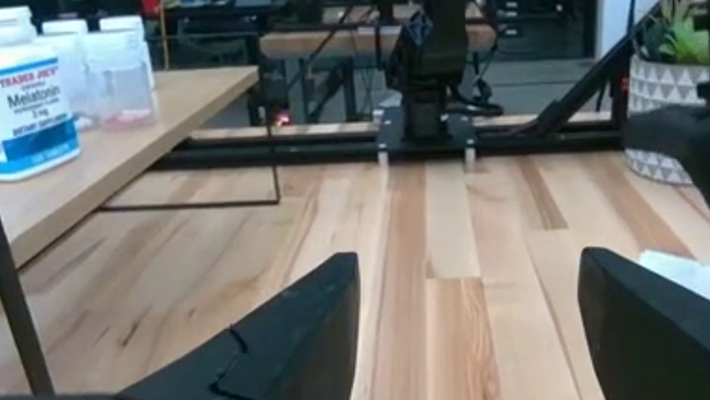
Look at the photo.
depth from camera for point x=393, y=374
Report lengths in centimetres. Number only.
38.2
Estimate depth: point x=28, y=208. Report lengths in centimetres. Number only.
28.6
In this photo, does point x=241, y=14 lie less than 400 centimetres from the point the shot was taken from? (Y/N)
Y
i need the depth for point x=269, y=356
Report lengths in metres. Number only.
0.069
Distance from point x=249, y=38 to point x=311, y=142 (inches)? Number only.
90.3
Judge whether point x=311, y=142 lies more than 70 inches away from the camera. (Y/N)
N
